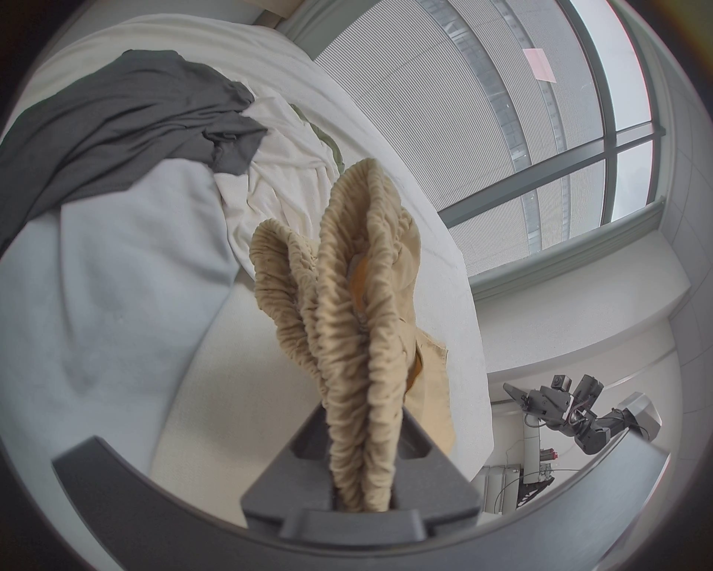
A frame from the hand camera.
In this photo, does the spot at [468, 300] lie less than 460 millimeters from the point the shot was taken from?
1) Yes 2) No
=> 2
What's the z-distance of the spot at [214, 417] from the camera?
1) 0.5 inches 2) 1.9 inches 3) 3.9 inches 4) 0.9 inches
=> 3
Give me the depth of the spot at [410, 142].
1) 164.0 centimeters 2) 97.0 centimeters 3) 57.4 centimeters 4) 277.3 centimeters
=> 2
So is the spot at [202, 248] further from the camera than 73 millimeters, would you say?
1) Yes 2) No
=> 1
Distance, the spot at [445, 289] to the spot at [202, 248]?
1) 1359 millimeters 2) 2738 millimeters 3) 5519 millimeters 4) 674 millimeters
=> 4
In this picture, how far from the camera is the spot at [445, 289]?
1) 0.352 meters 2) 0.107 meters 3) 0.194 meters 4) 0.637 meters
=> 4
